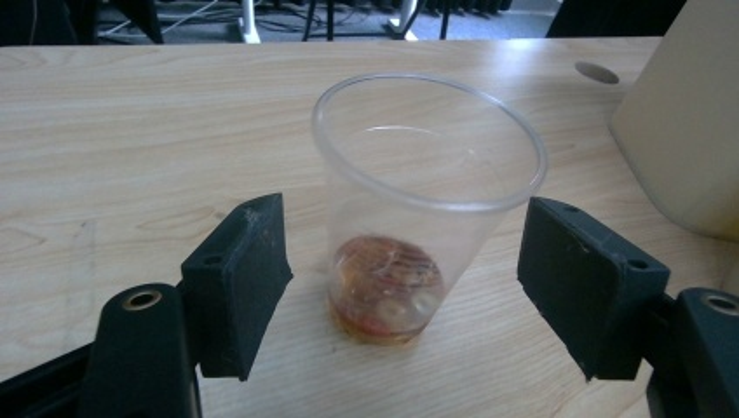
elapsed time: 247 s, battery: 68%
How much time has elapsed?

247 s

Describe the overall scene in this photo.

A clear plastic cup with a little reddish-brown liquid at the bottom stands on a light wood-grain table, between two black gripper jaws. A beige object with a rounded corner sits on the right, and cables and furniture legs are visible on the floor in the background.

is the camera less than 850 mm away from the spot at pixel column 300, row 35

No

what is distance of the small brownish residue at column 386, row 288 to the camera
(Unit: mm)

136 mm

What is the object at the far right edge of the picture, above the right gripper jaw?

It is a smooth beige object with a rounded lower corner, only partly in view.

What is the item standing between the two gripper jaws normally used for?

Holding drinks

Please compute the straight-line distance between the small brownish residue at column 386, row 288 and the spot at pixel column 300, row 35. (Unit: mm)

1809 mm

